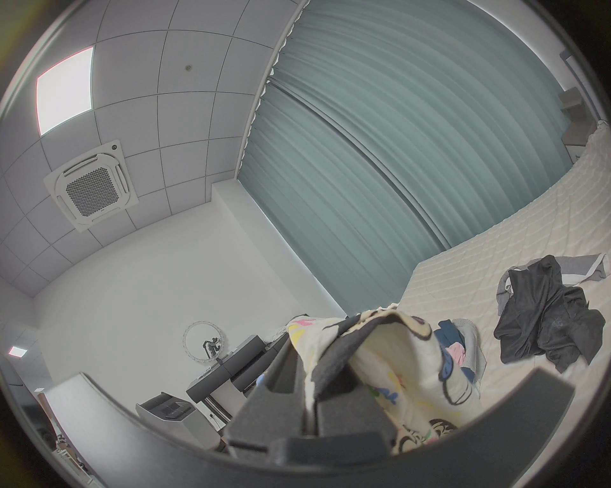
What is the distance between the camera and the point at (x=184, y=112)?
117.2cm

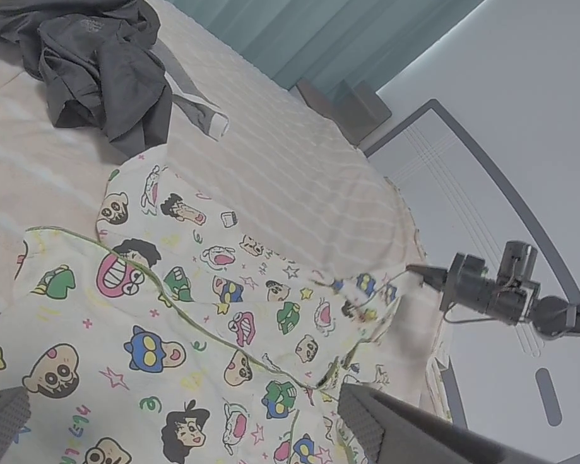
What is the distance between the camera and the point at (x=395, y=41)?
159.6cm

